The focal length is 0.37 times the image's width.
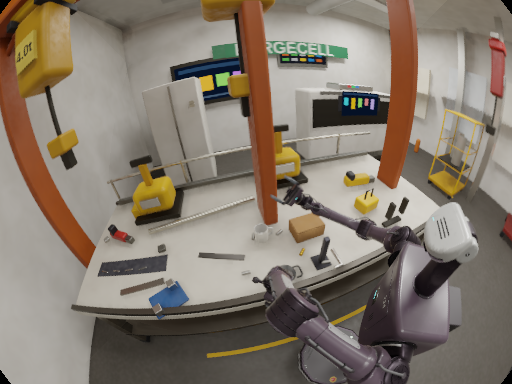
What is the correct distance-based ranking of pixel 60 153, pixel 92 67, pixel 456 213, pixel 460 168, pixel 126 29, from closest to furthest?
pixel 456 213, pixel 60 153, pixel 92 67, pixel 460 168, pixel 126 29

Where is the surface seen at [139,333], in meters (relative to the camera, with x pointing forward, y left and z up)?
(1.071, 1.008, -1.224)

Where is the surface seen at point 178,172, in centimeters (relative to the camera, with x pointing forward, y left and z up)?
(301.4, 132.5, 33.3)

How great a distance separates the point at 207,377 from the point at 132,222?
5.087ft

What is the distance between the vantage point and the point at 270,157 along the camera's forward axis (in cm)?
101.2

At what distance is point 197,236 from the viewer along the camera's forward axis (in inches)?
49.53

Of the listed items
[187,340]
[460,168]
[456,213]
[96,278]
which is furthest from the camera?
[460,168]

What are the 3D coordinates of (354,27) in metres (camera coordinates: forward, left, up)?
(3.573, -2.999, 5.008)

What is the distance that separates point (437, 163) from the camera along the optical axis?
3.507m

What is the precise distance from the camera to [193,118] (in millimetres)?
2599

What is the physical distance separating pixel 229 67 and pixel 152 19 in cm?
247.6

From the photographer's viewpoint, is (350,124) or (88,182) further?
(350,124)

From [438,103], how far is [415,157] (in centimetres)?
197.6

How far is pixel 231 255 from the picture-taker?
1.091 m

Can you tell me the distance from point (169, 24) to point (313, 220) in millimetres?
5121

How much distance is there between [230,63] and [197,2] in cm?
182.4

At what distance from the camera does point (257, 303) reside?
2.753ft

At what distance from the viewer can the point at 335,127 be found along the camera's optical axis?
303.9 cm

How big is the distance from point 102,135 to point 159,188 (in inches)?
93.23

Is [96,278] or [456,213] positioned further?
[96,278]

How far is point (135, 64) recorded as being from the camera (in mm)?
3180

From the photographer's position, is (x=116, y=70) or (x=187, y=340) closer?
(x=187, y=340)

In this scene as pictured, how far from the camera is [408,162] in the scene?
11.956 ft
